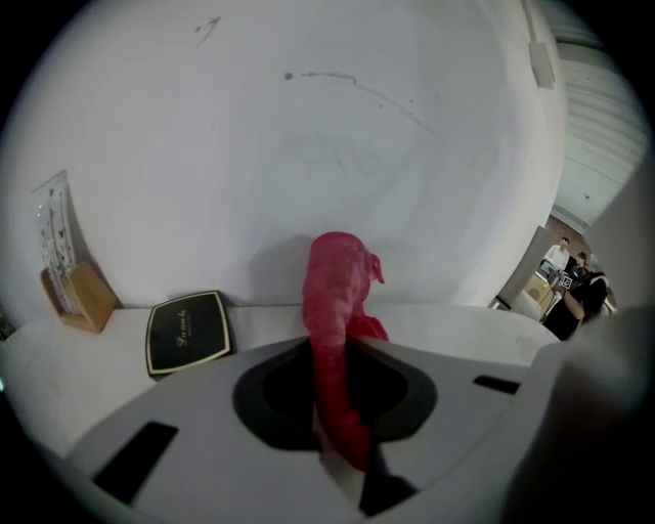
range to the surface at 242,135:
2.5 inches
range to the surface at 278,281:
5.0 inches
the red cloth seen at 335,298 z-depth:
3.9 inches
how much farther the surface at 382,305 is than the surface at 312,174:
3.1 inches
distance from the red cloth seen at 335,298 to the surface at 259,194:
3.2 inches
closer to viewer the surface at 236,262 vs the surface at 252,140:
the surface at 252,140
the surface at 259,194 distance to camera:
3.4 inches
